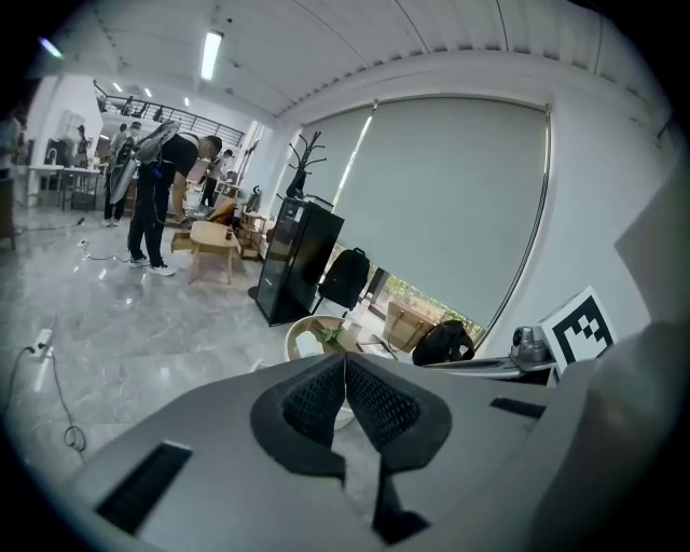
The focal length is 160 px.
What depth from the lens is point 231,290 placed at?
154.5 cm

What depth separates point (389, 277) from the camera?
58.36 inches

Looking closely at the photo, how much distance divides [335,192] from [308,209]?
0.888 meters

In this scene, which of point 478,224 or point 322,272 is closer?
point 478,224

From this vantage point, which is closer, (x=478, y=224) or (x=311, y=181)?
(x=478, y=224)

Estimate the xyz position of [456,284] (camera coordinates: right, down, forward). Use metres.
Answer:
(0.784, 0.081, 1.008)

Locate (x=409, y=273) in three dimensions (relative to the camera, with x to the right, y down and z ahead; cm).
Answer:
(51.0, 0.6, 123.4)

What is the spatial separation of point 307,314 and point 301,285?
0.420 metres

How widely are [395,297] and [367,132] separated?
1.935 meters

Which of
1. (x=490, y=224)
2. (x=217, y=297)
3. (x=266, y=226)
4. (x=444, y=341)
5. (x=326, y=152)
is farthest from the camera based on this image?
(x=266, y=226)

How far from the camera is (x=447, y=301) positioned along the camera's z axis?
1.035 metres

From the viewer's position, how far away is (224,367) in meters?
0.803

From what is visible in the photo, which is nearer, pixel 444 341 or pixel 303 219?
pixel 444 341

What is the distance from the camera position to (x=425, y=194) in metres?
1.176

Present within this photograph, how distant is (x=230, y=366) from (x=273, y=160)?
11.974ft

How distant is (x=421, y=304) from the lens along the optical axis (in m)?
1.296

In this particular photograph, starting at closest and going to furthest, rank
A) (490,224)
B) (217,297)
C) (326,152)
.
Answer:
(490,224)
(217,297)
(326,152)

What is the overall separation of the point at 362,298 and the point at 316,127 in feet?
9.763

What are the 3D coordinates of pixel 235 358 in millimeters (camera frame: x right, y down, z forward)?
(-733, 579, 899)

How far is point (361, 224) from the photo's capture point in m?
1.550

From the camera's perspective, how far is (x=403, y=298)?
4.579 feet

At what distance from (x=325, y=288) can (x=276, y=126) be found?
4.370 m

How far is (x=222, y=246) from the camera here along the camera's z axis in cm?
137.4
